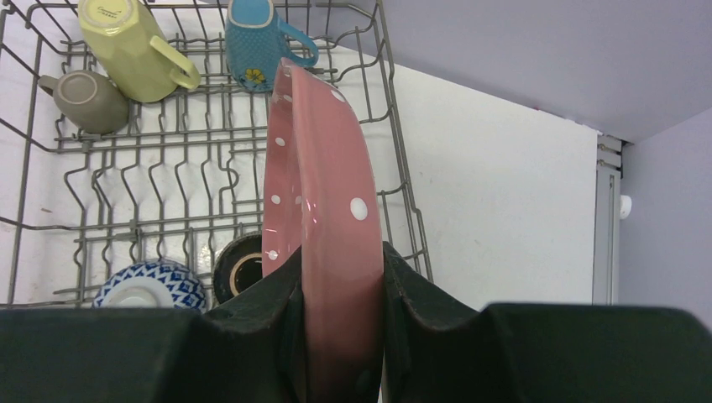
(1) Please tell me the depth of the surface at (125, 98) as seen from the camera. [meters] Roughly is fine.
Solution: The surface at (125, 98) sits about 0.46 meters away.
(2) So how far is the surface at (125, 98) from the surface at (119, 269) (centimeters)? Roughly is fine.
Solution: Estimated: 21 centimeters.
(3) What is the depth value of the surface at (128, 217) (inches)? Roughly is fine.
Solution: Around 17 inches.
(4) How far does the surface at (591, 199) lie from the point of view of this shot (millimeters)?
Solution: That's 553 millimeters.
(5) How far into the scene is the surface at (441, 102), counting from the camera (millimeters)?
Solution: Estimated at 558 millimeters.
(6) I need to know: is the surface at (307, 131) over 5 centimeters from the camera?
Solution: yes
